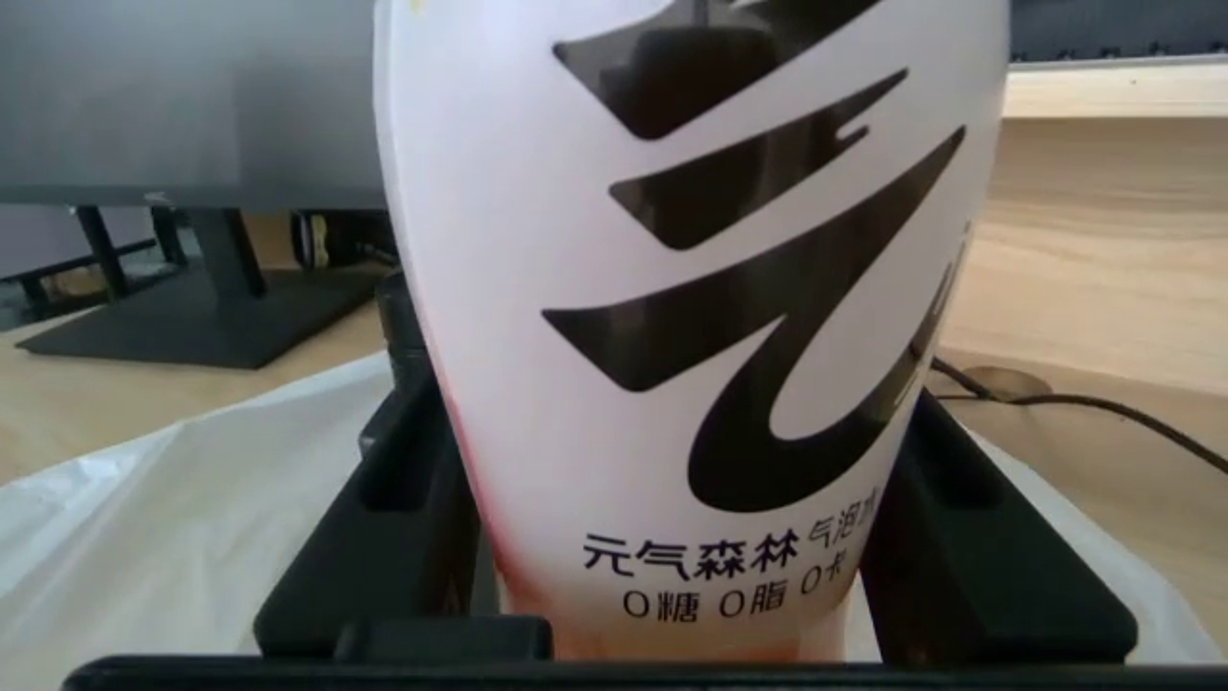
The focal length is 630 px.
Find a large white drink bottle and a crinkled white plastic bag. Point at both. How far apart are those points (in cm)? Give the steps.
Large white drink bottle: pixel (687, 169), depth ≈ 5.2 cm
Crinkled white plastic bag: pixel (156, 530), depth ≈ 19.4 cm
Offset in the image plane ≈ 16.5 cm
Depth offset = 19.4 - 5.2 = 14.2 cm
Distance = √(offset in the image plane² + depth offset²) = √(16.5² + 14.2²) = 21.8 cm
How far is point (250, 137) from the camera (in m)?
0.458
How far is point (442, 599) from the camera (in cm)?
7.6
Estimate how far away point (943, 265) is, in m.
0.064
